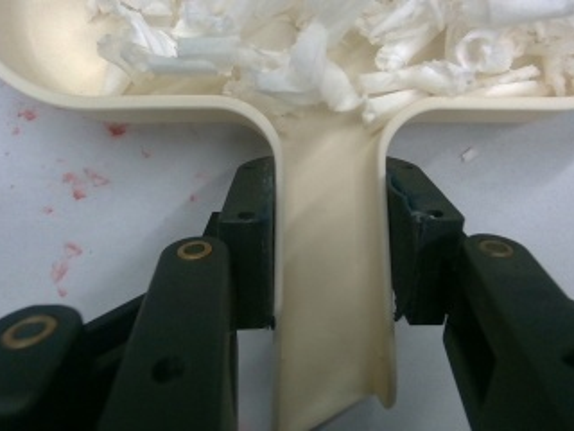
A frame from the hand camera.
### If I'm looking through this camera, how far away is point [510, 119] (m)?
0.097m

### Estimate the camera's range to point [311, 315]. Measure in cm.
9.1cm

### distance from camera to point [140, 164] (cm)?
11.3cm

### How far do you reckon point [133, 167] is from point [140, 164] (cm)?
0.2cm

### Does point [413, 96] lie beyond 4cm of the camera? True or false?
true

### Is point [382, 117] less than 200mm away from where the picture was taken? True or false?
true

